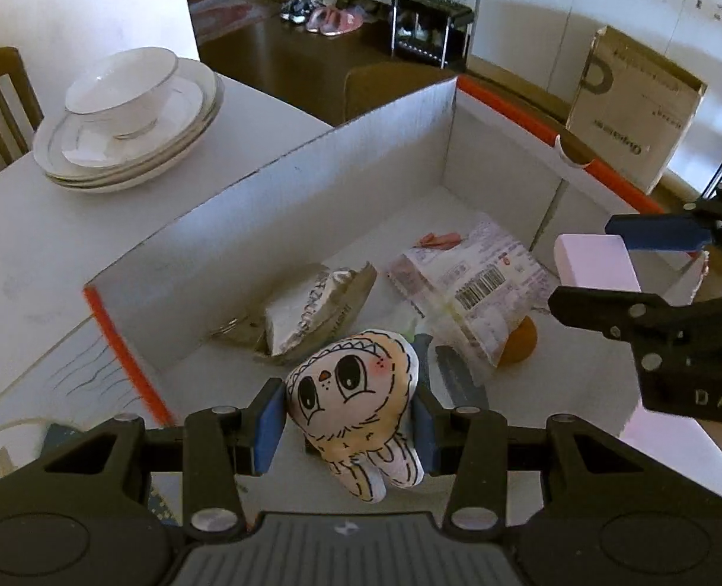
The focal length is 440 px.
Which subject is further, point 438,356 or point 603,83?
point 603,83

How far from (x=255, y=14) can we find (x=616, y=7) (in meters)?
2.043

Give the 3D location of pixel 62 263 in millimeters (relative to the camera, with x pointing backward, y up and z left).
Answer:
(-316, 24, 257)

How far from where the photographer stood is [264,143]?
1.304 ft

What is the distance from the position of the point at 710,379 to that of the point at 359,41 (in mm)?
2349

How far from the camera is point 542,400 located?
0.894ft

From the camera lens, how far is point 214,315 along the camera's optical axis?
0.271m

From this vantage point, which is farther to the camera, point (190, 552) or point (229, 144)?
point (229, 144)

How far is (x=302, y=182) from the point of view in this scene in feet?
0.827

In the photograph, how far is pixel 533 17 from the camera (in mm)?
1397

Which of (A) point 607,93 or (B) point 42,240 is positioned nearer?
(B) point 42,240

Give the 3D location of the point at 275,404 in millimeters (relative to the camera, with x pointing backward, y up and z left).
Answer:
(-120, -31, 24)

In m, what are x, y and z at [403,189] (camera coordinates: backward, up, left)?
(-0.334, 0.080, -0.033)

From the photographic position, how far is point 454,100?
29.4cm

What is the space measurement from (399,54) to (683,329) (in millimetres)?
2155

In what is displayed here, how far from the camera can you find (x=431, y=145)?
1.032ft

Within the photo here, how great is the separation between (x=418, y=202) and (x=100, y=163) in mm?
282

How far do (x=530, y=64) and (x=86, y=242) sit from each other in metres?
1.787

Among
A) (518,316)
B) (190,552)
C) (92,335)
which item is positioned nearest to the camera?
(190,552)

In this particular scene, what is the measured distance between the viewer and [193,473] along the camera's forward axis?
7.1 cm

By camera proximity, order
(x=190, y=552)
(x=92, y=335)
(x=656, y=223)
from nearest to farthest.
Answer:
(x=190, y=552) → (x=656, y=223) → (x=92, y=335)

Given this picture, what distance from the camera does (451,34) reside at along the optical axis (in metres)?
1.702

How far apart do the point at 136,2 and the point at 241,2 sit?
76.94 inches
